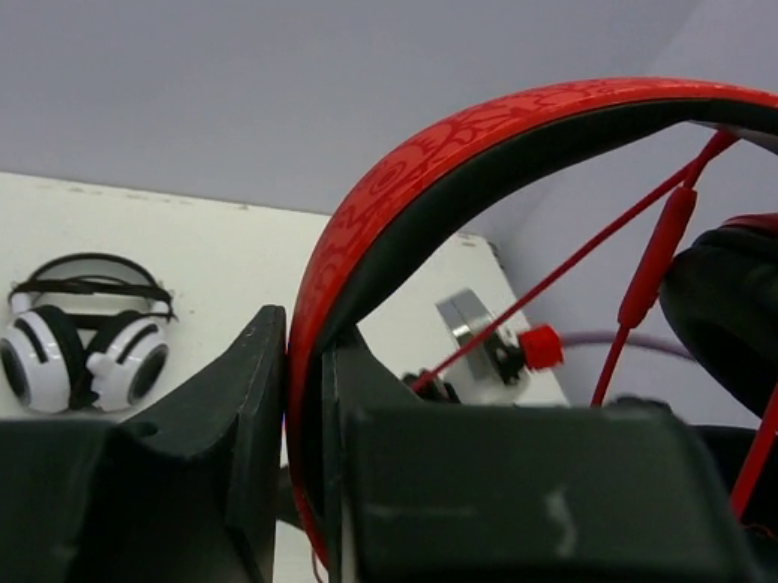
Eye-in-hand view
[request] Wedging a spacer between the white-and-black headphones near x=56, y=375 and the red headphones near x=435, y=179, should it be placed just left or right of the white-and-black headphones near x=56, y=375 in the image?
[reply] right
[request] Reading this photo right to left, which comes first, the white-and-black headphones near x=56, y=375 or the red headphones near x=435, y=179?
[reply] the red headphones
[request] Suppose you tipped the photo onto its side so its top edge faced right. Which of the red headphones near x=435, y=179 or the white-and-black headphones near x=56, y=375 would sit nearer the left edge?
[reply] the white-and-black headphones
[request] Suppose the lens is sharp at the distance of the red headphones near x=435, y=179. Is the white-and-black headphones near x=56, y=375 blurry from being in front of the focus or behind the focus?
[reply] behind the focus
